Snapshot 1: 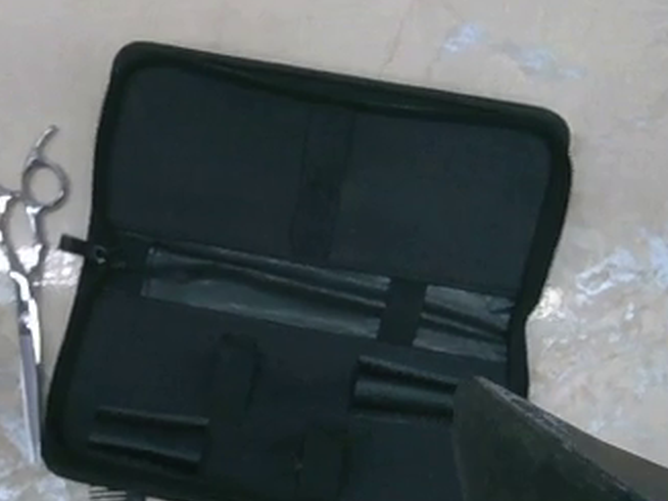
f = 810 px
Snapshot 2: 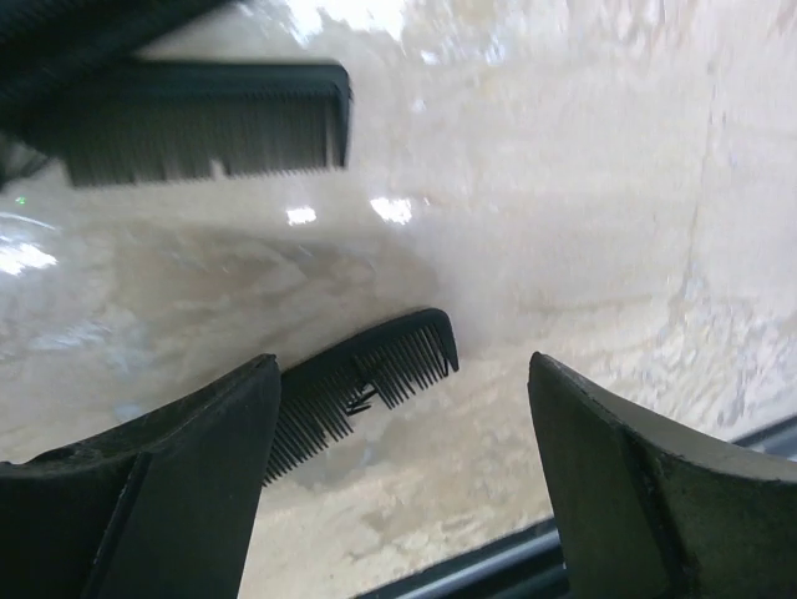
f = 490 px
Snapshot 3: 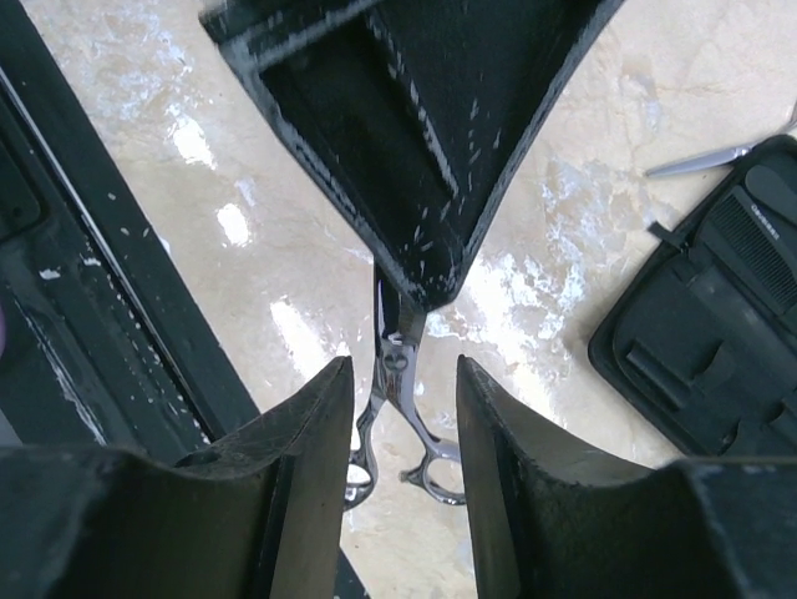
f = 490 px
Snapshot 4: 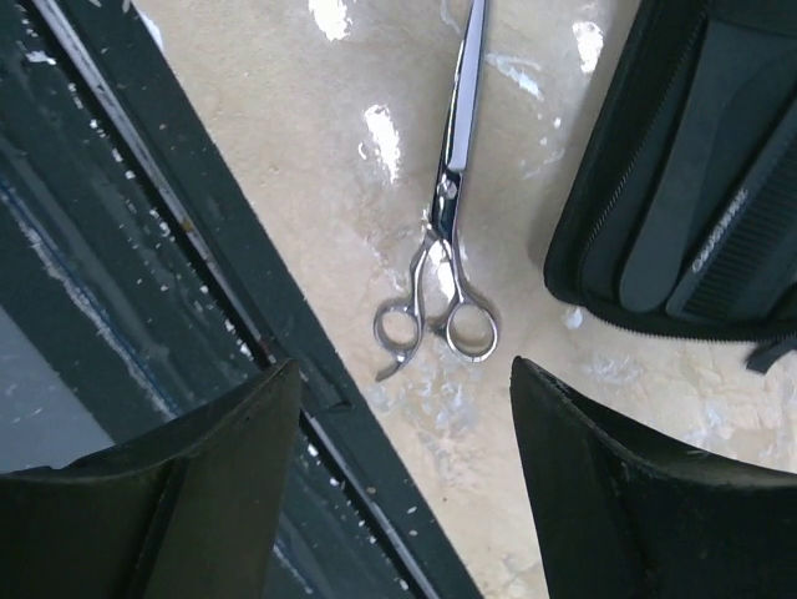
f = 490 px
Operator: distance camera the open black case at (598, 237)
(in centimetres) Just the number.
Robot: 17.0
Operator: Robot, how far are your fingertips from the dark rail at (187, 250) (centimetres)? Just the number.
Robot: 13.2
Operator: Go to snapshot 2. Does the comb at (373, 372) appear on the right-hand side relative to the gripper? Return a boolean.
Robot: False
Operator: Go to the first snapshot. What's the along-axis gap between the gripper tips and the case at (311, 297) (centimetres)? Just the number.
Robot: 16.7
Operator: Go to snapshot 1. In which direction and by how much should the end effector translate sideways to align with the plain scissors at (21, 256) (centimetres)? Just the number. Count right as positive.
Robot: -10.3
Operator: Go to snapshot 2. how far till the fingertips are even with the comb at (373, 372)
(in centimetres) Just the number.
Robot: 0.9
